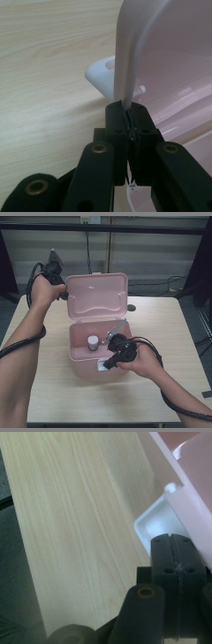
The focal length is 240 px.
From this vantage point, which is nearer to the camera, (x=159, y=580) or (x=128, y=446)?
(x=159, y=580)

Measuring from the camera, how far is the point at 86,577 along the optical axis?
233mm

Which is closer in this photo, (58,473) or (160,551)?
(160,551)

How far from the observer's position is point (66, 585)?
0.239 metres

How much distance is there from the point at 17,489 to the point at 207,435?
207 mm

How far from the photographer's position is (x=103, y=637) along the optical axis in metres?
0.065

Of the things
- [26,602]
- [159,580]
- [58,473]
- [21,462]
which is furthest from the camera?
[26,602]

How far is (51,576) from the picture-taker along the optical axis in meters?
0.247

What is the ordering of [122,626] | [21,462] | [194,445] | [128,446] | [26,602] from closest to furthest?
1. [122,626]
2. [194,445]
3. [128,446]
4. [21,462]
5. [26,602]

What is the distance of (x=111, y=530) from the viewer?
0.761ft

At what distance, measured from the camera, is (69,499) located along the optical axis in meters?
0.256

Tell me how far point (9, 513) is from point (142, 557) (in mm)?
248

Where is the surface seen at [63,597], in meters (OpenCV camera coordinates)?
(-0.039, 0.057, 0.238)

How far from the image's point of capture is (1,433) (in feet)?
1.009

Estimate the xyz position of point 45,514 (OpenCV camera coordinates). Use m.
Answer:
(-0.061, -0.024, 0.263)

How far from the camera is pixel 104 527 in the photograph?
0.773 ft

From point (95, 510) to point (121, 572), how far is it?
0.068 metres

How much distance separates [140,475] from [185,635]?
0.180 meters

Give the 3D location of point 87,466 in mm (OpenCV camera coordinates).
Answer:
(-18, -74, 255)

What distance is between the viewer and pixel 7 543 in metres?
0.359

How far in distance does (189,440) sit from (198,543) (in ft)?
0.551

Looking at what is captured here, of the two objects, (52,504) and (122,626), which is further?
(52,504)

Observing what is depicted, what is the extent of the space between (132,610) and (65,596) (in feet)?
0.594
